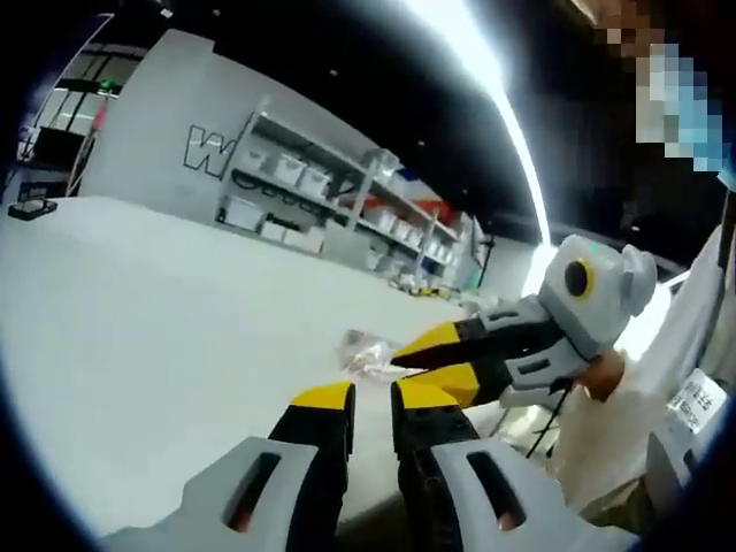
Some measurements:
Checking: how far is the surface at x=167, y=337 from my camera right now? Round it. 12 centimetres
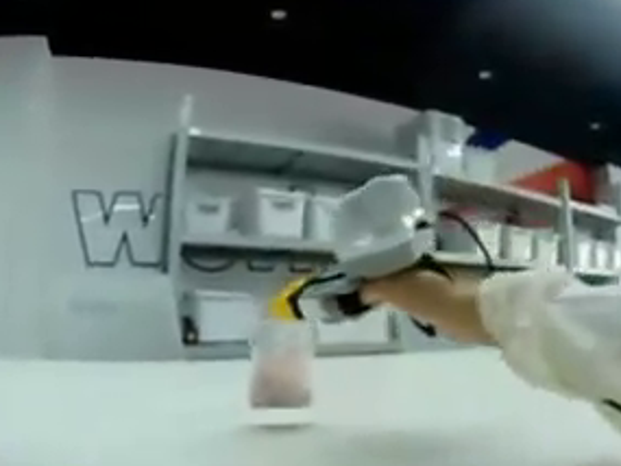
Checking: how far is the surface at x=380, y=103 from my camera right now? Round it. 360 centimetres
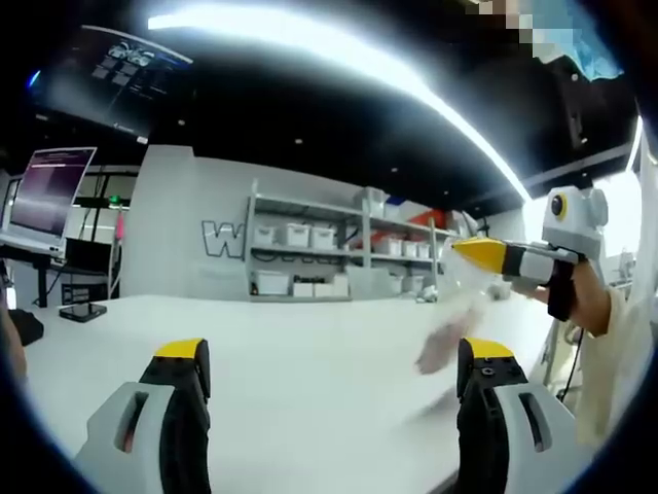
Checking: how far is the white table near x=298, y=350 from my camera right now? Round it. 34 centimetres
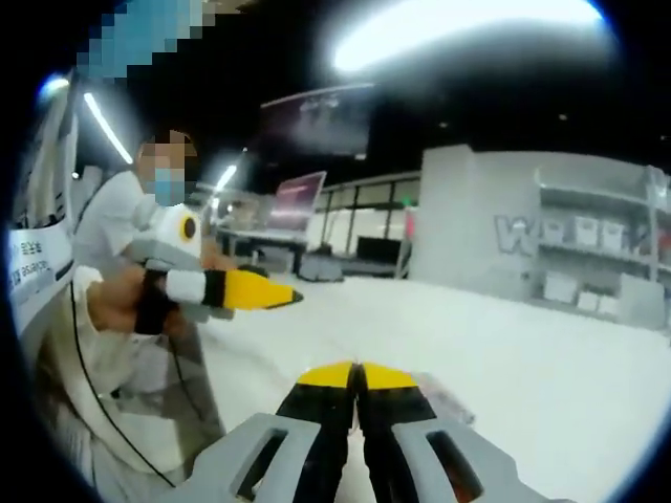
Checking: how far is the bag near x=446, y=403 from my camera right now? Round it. 15 centimetres
